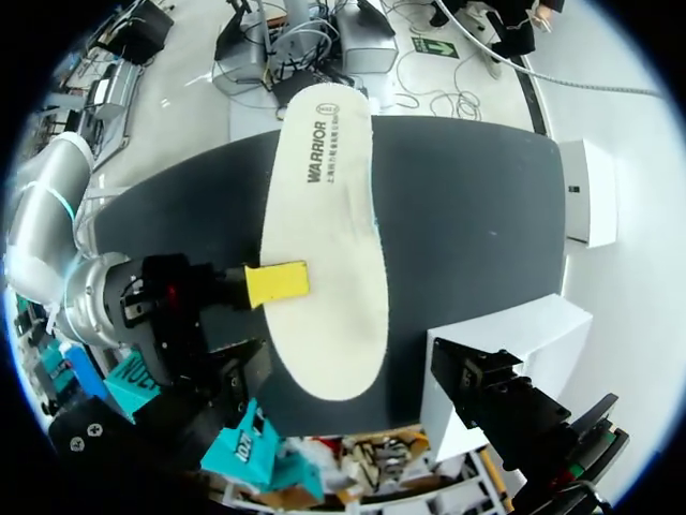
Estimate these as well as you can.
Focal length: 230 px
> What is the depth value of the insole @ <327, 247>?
approximately 144 mm
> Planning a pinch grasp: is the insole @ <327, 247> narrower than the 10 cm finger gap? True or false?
true
